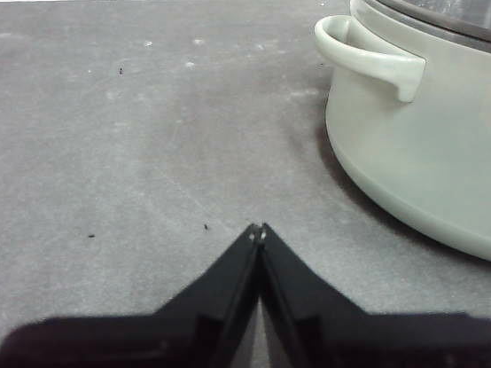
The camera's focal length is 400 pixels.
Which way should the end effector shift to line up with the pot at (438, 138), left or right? Right.
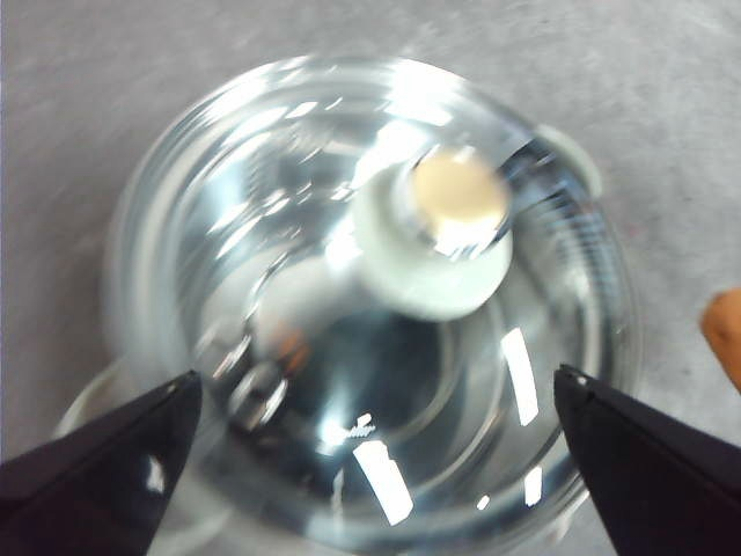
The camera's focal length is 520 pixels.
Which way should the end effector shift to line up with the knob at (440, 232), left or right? Right.
